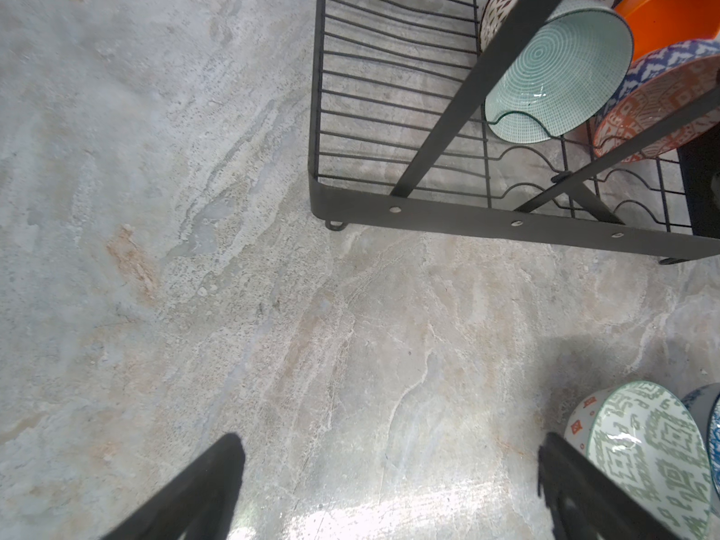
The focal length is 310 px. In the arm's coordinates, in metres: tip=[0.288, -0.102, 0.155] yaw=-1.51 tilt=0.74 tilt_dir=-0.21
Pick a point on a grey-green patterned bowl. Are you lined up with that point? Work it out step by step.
Grey-green patterned bowl: at (566, 72)
Going straight down, the gripper lands at: (342, 393)
Error right in the image: about 0.184 m
Error up in the image: about 0.254 m
Image right, in the arm's axes = (cos(yaw), sin(yaw)) = (cos(-1.51), sin(-1.51)) = (0.061, -0.998)
Image up, in the arm's axes = (-sin(yaw), cos(yaw)) = (0.998, 0.061)
Move = error right * image right + error up * image up = 0.184 * (0.061, -0.998) + 0.254 * (0.998, 0.061) = (0.265, -0.168) m
New position = tip + move = (0.288, -0.102) + (0.265, -0.168) = (0.553, -0.270) m
Length of the move = sqrt(0.265^2 + (-0.168)^2) = 0.314 m
Lined up (within 0.02 m)? 0.314 >= 0.02, so no
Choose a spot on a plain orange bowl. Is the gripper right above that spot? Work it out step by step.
Plain orange bowl: at (667, 19)
Going straight down, the gripper lands at: (342, 393)
Error right in the image: about 0.293 m
Error up in the image: about 0.320 m
Image right, in the arm's axes = (cos(yaw), sin(yaw)) = (cos(-1.51), sin(-1.51)) = (0.061, -0.998)
Image up, in the arm's axes = (-sin(yaw), cos(yaw)) = (0.998, 0.061)
Move = error right * image right + error up * image up = 0.293 * (0.061, -0.998) + 0.320 * (0.998, 0.061) = (0.337, -0.273) m
New position = tip + move = (0.288, -0.102) + (0.337, -0.273) = (0.625, -0.375) m
Length of the move = sqrt(0.337^2 + (-0.273)^2) = 0.434 m
Lined up (within 0.02 m)? 0.434 >= 0.02, so no
